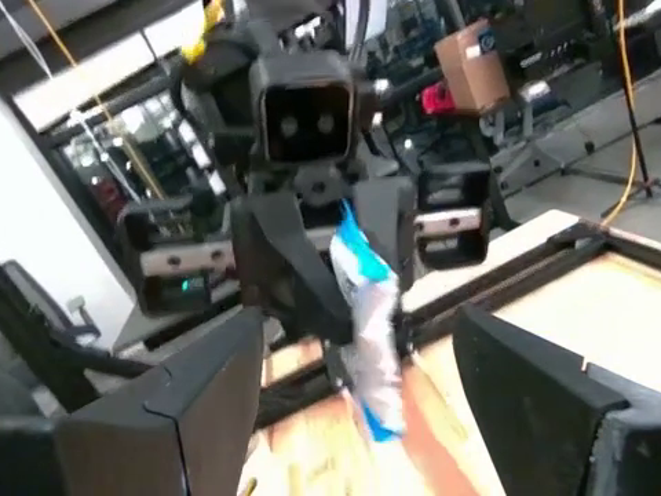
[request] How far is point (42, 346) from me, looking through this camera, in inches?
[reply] ~21.0 inches.
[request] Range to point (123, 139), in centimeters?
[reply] ~335.5 centimeters.
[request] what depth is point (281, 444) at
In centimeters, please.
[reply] ~57.5 centimeters.
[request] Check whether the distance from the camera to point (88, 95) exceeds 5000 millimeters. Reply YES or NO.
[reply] NO.
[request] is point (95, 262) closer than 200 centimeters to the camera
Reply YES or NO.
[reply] NO.
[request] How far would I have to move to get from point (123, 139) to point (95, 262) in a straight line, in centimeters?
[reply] ~94.7 centimeters.
